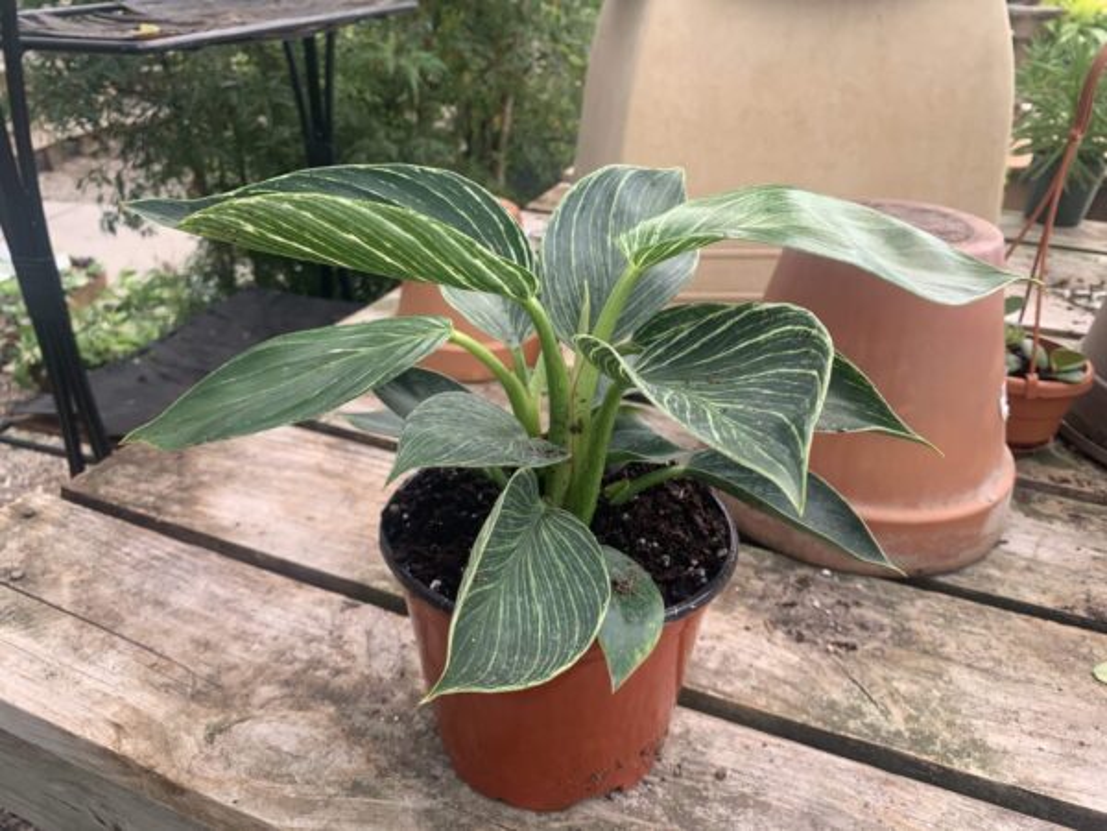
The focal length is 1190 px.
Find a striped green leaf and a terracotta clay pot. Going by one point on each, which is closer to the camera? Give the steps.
Striped green leaf: pixel (406, 194), depth ≈ 50.6 cm
Terracotta clay pot: pixel (928, 401), depth ≈ 73.6 cm
Compare the depths: 50.6 < 73.6
Closer to the camera: striped green leaf
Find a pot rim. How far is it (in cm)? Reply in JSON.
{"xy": [668, 612], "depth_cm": 53.6}
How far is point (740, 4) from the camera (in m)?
0.873
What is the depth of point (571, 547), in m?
0.507
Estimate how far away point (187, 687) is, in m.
0.680
